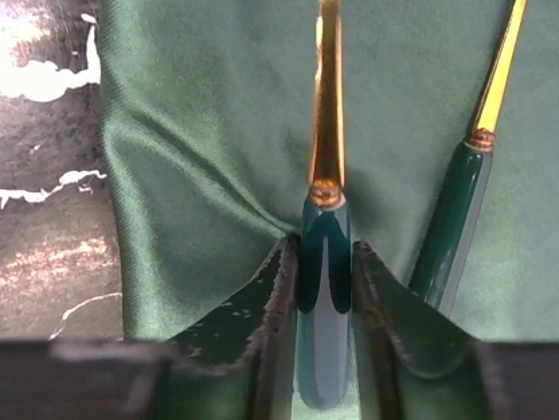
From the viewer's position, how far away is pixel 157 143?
0.124 m

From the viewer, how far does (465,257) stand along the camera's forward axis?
168 millimetres

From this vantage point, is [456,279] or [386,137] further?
[456,279]

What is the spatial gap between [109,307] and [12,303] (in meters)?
0.023

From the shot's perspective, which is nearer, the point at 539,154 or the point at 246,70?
the point at 246,70

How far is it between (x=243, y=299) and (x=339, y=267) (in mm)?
34

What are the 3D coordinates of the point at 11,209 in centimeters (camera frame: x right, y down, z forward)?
(-6.1, 0.0, 12.7)

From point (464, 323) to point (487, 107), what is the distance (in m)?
0.084

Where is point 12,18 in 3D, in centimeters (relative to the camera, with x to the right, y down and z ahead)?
(-5.3, -3.9, 10.8)

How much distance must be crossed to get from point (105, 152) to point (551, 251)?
15.5 centimetres

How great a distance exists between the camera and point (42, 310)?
0.142 metres

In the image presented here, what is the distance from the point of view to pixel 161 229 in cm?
13.4

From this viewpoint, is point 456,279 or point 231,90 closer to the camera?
point 231,90

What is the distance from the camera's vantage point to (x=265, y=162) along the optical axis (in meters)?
0.136

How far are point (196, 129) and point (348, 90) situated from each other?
0.130ft

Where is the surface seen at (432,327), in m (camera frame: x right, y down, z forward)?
(0.024, 0.018, 0.081)

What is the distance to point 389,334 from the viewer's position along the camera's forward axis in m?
0.078

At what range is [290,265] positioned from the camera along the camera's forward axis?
11.6 centimetres

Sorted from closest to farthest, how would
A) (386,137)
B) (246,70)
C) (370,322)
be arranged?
(370,322) → (246,70) → (386,137)

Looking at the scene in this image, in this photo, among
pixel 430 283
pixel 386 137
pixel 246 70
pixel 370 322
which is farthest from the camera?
pixel 430 283

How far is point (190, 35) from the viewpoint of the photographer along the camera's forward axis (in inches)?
4.53

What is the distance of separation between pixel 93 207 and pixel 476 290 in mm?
129

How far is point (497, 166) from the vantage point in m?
0.160
